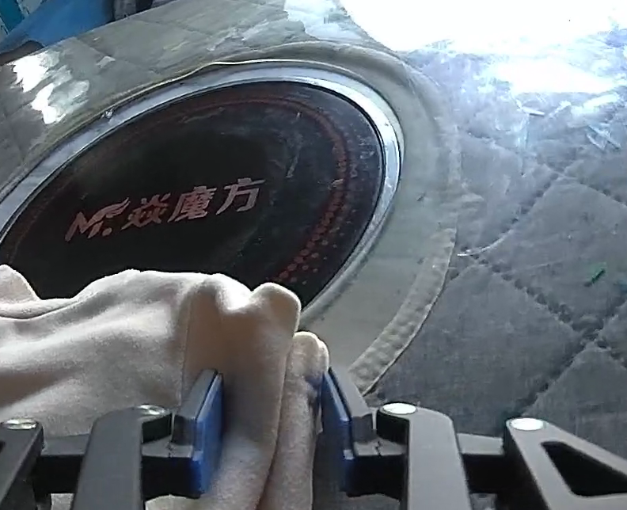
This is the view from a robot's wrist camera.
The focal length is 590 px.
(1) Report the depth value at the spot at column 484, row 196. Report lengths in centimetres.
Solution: about 22.0 cm
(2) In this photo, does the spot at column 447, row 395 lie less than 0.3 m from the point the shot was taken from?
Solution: yes
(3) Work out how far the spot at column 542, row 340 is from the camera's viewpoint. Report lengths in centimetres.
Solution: about 16.9 cm
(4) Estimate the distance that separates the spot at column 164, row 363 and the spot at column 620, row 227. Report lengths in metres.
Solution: about 0.158 m
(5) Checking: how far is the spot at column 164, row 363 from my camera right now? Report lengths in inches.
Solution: about 6.4 in
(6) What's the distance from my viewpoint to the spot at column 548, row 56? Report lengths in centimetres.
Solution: about 27.8 cm
